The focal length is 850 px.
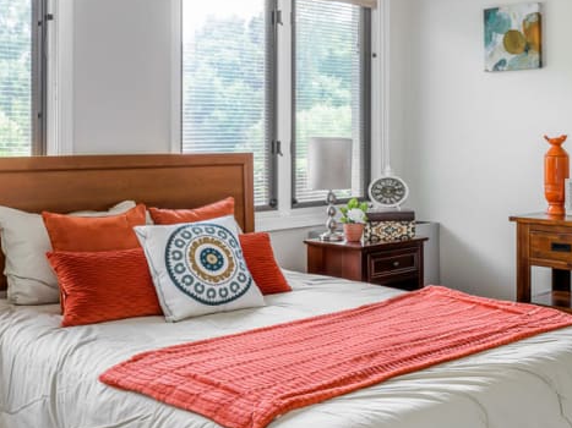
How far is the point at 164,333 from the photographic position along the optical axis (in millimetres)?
2972

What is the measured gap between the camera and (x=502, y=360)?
2.57 meters

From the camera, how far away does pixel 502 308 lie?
10.5 feet

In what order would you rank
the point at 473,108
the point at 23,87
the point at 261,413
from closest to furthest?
the point at 261,413 → the point at 23,87 → the point at 473,108

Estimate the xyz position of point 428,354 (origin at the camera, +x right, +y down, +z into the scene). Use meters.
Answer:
(0.44, 0.44, 2.61)

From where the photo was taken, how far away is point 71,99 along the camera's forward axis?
12.8 feet

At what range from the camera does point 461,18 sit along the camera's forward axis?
5172 millimetres

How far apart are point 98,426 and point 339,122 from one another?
3079mm

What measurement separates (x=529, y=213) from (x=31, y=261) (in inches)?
111

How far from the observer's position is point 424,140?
17.7 feet

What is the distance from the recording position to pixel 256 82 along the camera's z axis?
15.4 feet

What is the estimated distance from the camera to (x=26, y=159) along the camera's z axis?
370cm

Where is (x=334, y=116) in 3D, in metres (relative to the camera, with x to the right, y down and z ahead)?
(0.30, -0.60, 5.16)

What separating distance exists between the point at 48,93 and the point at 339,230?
1722 mm

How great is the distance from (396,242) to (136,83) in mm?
1618

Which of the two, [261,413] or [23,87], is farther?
[23,87]

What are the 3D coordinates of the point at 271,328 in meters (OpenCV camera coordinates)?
(-0.05, 0.40, 2.99)

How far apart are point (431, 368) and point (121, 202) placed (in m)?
1.95

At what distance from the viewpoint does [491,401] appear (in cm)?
233

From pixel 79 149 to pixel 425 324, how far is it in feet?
6.05

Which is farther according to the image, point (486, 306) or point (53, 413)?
point (486, 306)

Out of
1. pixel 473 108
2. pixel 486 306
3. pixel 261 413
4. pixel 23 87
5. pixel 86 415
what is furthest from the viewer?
pixel 473 108

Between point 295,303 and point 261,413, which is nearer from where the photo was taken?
point 261,413
